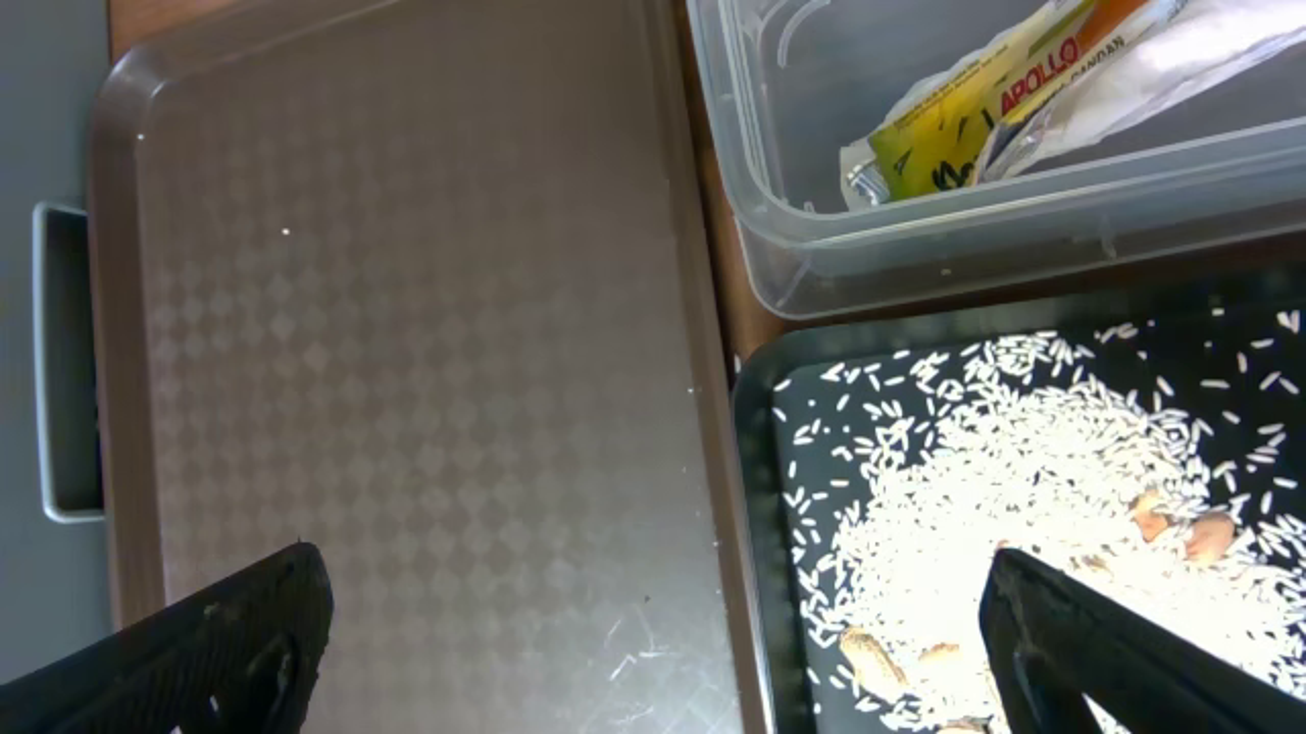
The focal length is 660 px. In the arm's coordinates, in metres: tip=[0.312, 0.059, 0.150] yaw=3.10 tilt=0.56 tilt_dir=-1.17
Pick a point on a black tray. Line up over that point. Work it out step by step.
Black tray: pixel (1258, 294)
Where the gripper would land: (757, 490)
Error right in the image ≈ 0.158 m
Error up in the image ≈ 0.068 m
Image right, in the arm's axes = (cos(yaw), sin(yaw)) = (cos(3.10), sin(3.10)) = (-0.999, 0.042)
Image up, in the arm's axes = (-sin(yaw), cos(yaw)) = (-0.042, -0.999)
Move = error right × image right + error up × image up = 0.158 × (-0.999, 0.042) + 0.068 × (-0.042, -0.999) = (-0.161, -0.061) m
Goal = tip + move = (0.312, 0.059) + (-0.161, -0.061) = (0.151, -0.002) m
Distance to move = √((-0.161)² + (-0.061)²) = 0.172 m
Already lined up (within 0.02 m)? 0.172 ≥ 0.02, so no
